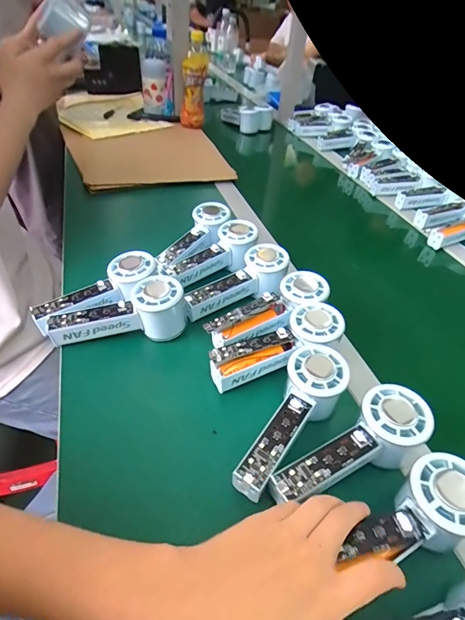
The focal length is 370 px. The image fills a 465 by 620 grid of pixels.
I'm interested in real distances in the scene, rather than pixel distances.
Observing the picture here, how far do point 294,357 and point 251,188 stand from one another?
44.56 inches

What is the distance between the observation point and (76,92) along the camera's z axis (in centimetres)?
129.7

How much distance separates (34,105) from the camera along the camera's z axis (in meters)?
0.565

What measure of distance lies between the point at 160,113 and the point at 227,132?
0.230m

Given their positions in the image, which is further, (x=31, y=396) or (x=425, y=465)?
(x=31, y=396)

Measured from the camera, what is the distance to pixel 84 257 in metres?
0.802

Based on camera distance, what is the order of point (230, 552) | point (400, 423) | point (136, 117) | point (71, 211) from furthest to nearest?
1. point (136, 117)
2. point (71, 211)
3. point (400, 423)
4. point (230, 552)

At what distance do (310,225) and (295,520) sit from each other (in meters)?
1.282

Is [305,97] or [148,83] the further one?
[305,97]

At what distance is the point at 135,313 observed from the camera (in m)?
0.419

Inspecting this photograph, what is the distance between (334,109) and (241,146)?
317 millimetres

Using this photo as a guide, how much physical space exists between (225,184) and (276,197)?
612mm

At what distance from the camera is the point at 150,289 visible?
0.422m

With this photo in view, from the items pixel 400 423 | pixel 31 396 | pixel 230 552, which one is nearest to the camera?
pixel 230 552

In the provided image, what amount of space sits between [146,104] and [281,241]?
659mm

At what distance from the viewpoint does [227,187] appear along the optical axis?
0.811m

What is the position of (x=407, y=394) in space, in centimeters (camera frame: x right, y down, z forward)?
(15.9, 7.6, 33.5)

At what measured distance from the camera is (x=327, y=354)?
1.200 ft

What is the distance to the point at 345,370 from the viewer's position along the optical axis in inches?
13.97

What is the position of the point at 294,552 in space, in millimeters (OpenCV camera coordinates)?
(36, 139, 213)

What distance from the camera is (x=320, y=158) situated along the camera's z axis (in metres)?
1.069

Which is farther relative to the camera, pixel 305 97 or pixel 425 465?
pixel 305 97

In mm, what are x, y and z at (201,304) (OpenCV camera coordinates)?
(-39, -6, 457)
